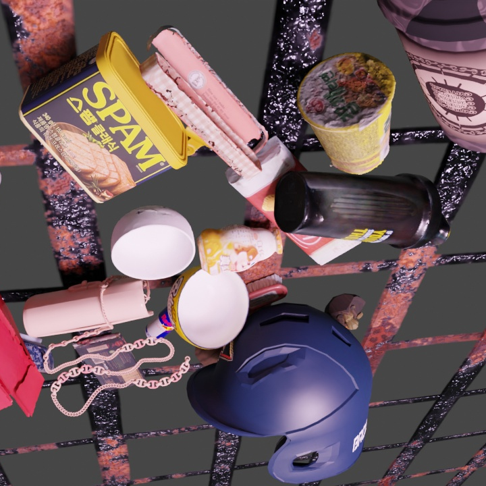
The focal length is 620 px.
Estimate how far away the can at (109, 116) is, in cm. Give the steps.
Endpoints: (61, 65), (149, 179)
Physical size ≈ 14.2 cm
Size in pixels = √((149 − 61)² + (179 − 65)²) = 144 px
Distance = focal length × physical size / size in pixels = 620 × 14.2 / 144 = 61.1 cm
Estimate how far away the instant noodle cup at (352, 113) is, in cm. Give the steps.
Endpoints: (350, 52), (350, 174)
Physical size ≈ 13.1 cm
Size in pixels = 174 − 52 = 122 px
Distance = focal length × physical size / size in pixels = 620 × 13.1 / 122 = 66.6 cm
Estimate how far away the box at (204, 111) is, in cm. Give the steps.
Endpoints: (150, 42), (261, 169)
Physical size ≈ 17.3 cm
Size in pixels = √((261 − 150)² + (169 − 42)²) = 169 px
Distance = focal length × physical size / size in pixels = 620 × 17.3 / 169 = 63.5 cm
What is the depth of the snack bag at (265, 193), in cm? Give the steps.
Endpoints: (256, 153), (340, 255)
Physical size ≈ 16.9 cm
Size in pixels = √((340 − 256)² + (255 − 153)²) = 132 px
Distance = focal length × physical size / size in pixels = 620 × 16.9 / 132 = 79.4 cm
